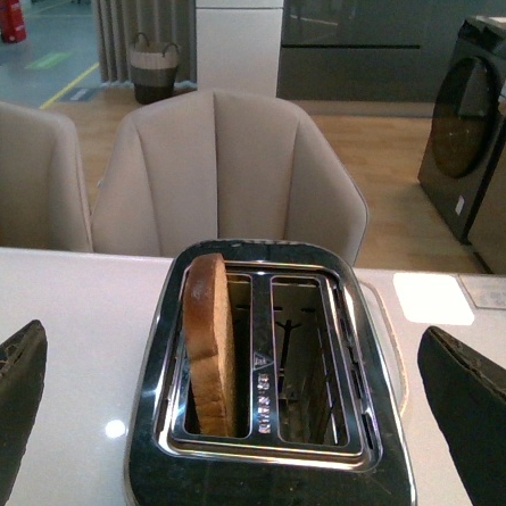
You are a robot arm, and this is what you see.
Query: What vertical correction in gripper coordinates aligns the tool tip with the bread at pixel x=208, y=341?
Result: Move 10.7 centimetres down.
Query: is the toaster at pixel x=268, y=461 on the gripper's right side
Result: Yes
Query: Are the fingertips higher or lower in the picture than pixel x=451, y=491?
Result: In the picture, the fingertips appear higher than pixel x=451, y=491.
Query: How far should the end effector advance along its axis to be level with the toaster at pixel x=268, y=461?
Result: Close to 6.6 centimetres.
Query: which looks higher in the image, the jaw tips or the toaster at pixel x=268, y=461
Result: In the image, the jaw tips appear higher than the toaster at pixel x=268, y=461.
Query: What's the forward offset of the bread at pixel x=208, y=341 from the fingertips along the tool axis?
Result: Something like 11.4 centimetres.
